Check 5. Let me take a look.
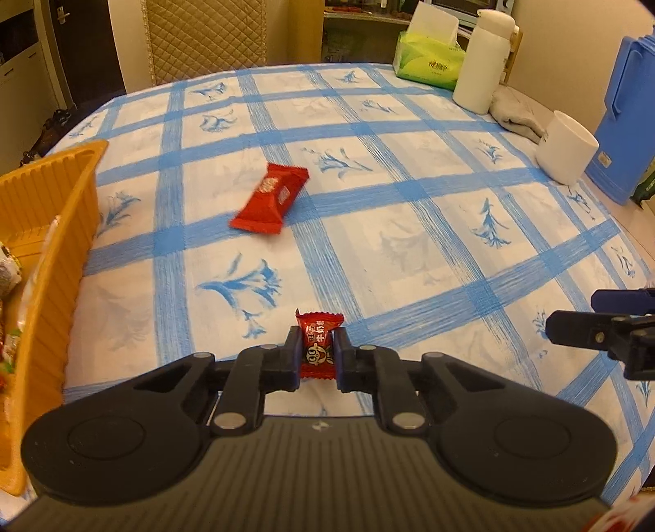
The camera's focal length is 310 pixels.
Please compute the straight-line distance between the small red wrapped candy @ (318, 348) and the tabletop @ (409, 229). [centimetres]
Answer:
14.7 cm.
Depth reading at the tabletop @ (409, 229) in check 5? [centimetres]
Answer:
24.9 cm.
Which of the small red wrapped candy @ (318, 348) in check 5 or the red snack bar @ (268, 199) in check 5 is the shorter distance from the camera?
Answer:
The small red wrapped candy.
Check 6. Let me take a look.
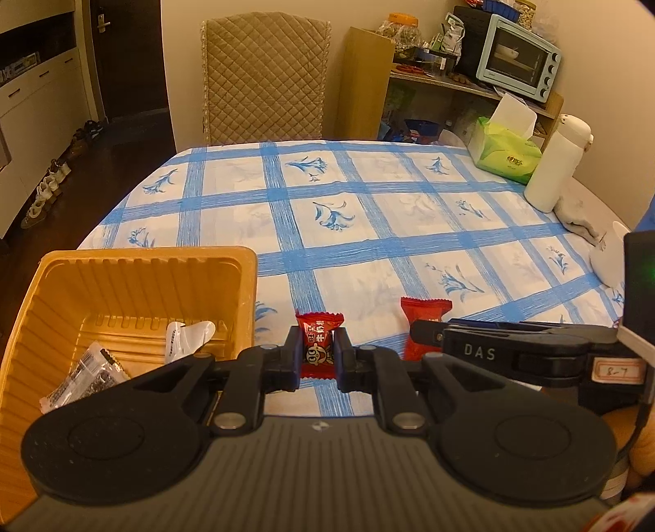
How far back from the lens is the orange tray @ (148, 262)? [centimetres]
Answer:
21.8 cm.
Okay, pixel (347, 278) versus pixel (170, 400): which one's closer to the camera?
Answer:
Pixel (170, 400).
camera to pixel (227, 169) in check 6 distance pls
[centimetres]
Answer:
41.8 cm.
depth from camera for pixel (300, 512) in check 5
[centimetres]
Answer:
3.6 cm.
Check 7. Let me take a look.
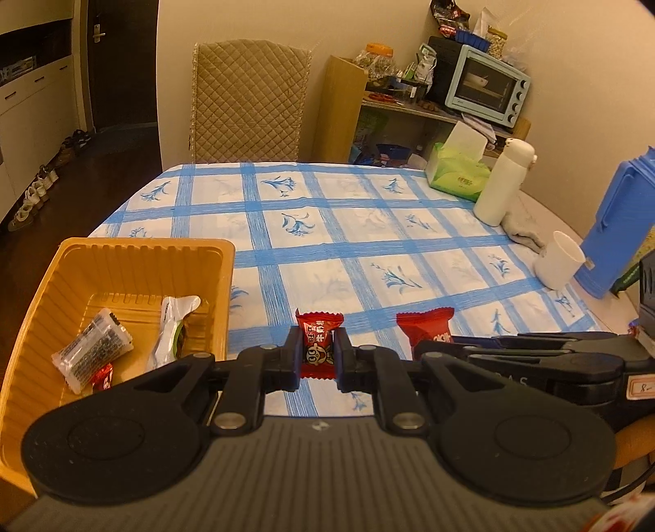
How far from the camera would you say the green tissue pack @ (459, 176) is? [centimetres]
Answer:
59.2 cm.
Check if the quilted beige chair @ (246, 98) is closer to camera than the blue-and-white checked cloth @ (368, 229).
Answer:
Nope.
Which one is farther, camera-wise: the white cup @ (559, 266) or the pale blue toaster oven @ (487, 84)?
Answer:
The pale blue toaster oven.
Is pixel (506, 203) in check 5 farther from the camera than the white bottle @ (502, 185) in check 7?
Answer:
Nope.
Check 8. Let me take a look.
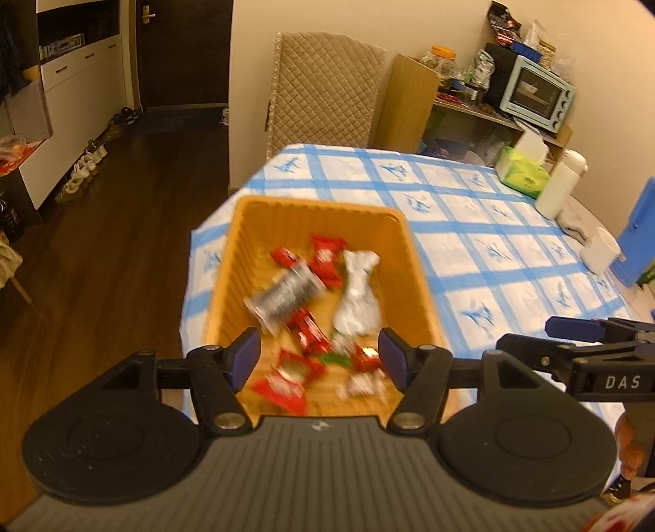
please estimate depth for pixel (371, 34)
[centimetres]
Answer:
106.0 cm.
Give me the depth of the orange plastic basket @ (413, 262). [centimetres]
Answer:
33.3 cm.
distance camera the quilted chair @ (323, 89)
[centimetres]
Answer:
106.8 cm.
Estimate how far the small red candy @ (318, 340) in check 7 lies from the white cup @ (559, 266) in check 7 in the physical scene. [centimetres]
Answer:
50.4 cm.
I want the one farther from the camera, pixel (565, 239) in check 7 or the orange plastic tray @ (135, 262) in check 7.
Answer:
Pixel (565, 239) in check 7.
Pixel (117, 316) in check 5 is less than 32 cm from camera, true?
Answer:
Yep.
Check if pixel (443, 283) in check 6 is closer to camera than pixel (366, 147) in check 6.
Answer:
Yep.
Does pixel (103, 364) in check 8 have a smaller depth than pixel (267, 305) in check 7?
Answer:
Nope.
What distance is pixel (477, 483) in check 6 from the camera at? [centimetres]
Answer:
3.7 cm.
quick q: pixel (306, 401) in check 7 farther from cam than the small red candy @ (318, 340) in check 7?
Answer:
Yep.
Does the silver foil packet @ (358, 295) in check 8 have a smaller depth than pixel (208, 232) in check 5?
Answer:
Nope.
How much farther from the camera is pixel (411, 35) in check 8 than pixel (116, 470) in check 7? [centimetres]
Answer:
102.8 cm.
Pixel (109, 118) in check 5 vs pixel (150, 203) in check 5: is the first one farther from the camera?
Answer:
Yep.
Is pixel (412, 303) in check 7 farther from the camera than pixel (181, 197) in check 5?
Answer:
Yep.
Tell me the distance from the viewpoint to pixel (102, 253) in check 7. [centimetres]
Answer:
27.6 cm.
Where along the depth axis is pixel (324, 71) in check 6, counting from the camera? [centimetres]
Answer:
92.3 cm.
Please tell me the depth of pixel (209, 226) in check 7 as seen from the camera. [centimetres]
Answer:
41.7 cm.
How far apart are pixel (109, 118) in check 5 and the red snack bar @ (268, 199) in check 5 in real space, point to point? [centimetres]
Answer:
36.9 cm.
